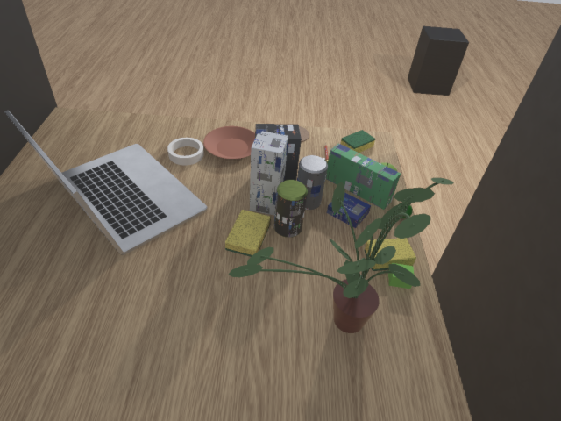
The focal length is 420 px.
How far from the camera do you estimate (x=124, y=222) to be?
94.4 centimetres

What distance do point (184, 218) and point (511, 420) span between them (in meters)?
1.05

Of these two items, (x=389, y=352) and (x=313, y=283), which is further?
(x=313, y=283)

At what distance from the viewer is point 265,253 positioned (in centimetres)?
75.1

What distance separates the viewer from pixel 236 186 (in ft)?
3.53

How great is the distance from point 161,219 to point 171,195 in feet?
0.28

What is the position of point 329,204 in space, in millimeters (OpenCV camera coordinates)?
(116, -14, 1010)

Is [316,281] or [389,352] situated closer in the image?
[389,352]

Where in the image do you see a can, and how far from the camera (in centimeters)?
(313, 179), 95.9 centimeters

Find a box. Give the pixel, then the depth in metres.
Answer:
(266,170), 0.922 metres

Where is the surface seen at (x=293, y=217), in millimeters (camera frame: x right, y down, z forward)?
(28, 16, 914)

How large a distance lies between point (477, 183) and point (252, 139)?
172.0 centimetres

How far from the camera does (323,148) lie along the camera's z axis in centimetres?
122.2

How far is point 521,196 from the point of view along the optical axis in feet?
3.93

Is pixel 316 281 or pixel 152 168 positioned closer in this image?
pixel 316 281

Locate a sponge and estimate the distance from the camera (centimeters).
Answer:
(358,141), 120.8 centimeters

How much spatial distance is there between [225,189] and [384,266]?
0.43 m

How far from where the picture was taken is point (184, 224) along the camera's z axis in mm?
969

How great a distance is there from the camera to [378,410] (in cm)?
69.8

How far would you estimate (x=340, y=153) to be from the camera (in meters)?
1.05
